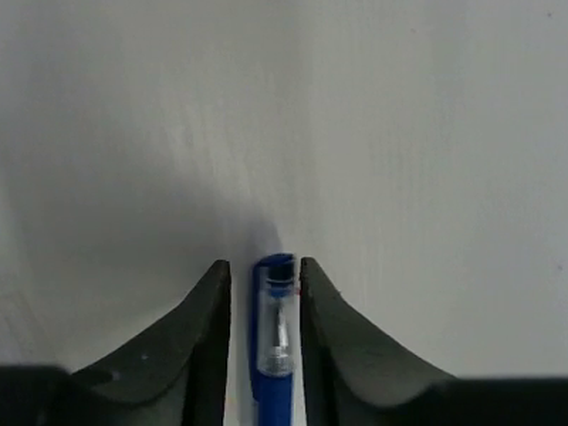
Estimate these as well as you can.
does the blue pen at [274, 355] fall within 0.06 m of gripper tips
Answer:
yes
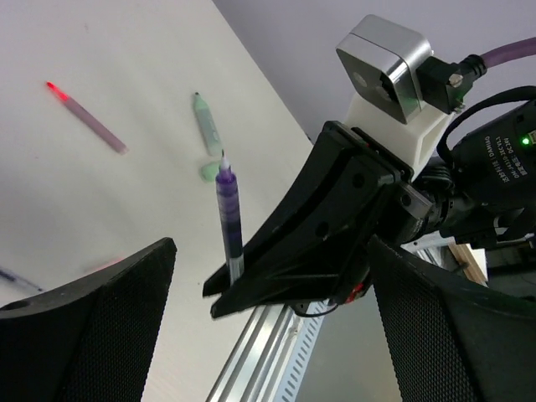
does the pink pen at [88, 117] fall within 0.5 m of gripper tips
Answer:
yes
